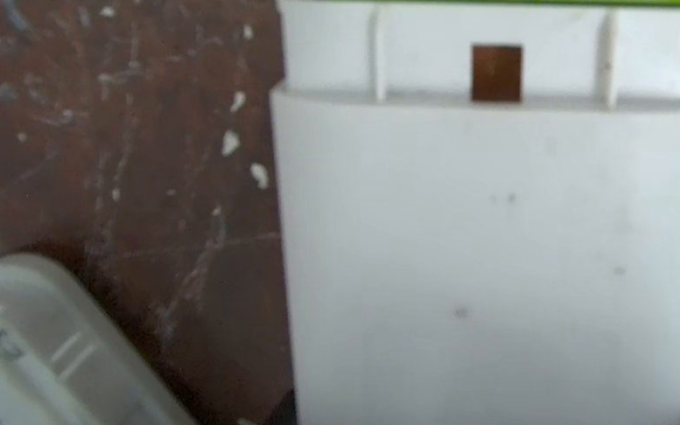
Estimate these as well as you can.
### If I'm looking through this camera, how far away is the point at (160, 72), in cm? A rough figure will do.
9 cm

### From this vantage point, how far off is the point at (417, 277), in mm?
73 mm

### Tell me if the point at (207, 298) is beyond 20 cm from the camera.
no

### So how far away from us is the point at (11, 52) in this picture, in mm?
96 mm

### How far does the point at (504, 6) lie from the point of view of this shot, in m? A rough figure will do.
0.06 m

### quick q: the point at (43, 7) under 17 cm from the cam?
yes

